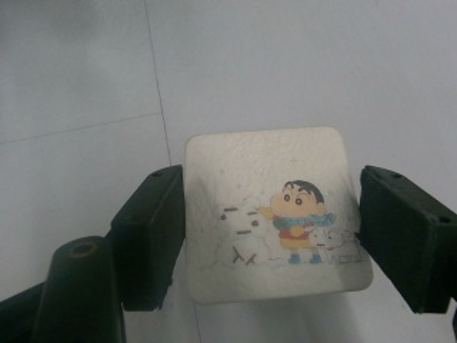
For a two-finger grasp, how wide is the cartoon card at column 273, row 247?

It's about 4.7cm across.

